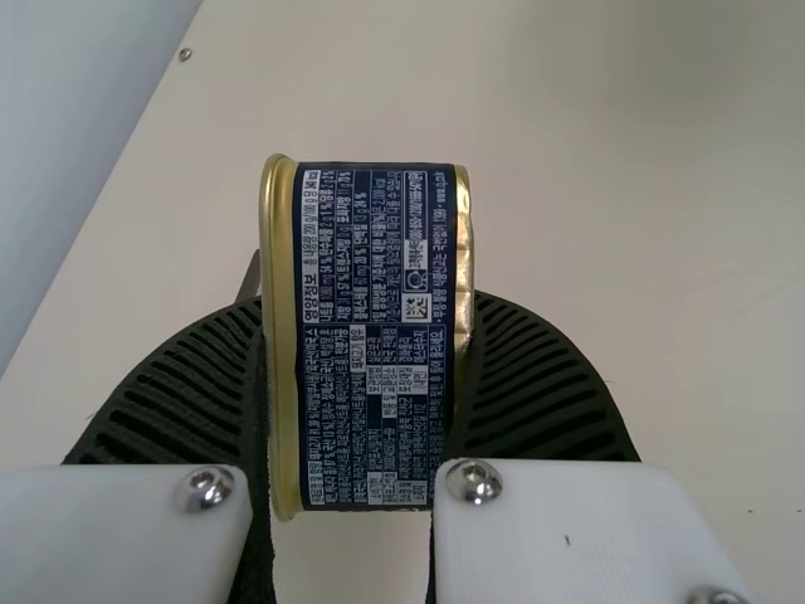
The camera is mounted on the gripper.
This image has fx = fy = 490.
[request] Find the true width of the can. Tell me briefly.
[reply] Maybe 5 centimeters.
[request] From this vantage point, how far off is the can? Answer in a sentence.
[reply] That's 11 centimeters.
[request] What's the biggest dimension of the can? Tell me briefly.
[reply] Roughly 8 centimeters at its longest.
